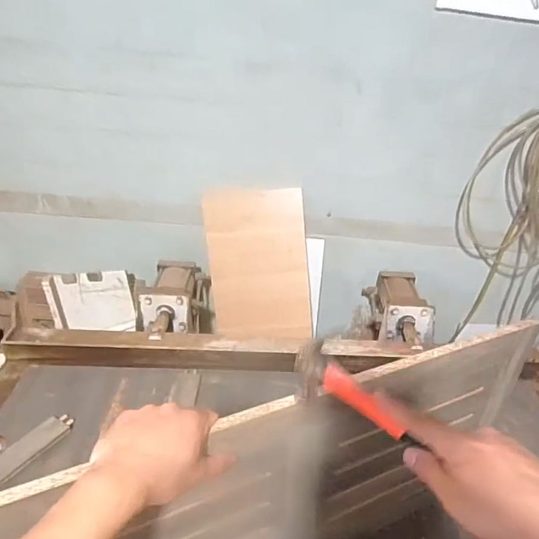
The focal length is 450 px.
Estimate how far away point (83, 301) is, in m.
1.437
